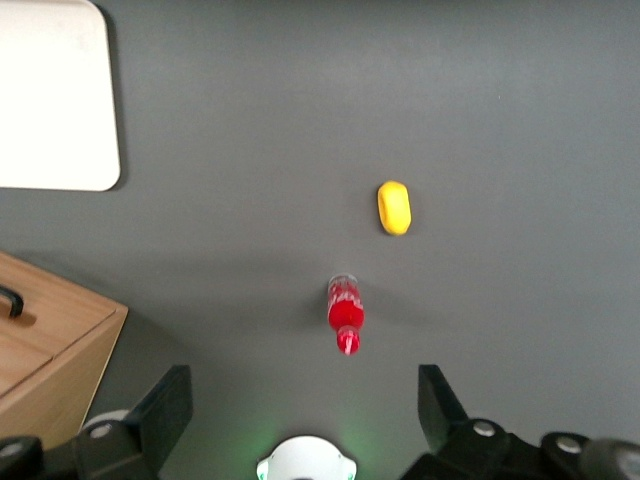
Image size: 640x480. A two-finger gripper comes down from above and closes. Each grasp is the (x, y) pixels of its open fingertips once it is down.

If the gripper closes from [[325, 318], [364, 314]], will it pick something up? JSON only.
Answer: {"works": false, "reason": "slips"}

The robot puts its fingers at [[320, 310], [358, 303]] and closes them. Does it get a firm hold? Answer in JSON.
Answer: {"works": false, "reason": "misses"}

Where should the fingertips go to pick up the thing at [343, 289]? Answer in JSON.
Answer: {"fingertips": [[327, 331], [365, 326]]}

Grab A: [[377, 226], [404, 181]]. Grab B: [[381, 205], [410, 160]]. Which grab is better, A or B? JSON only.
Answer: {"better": "A", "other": "finger_hits_object"}

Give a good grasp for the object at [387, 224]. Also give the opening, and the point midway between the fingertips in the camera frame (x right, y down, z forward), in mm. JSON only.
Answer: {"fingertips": [[372, 210], [412, 203]], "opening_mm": 63, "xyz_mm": [105, -52, 600]}

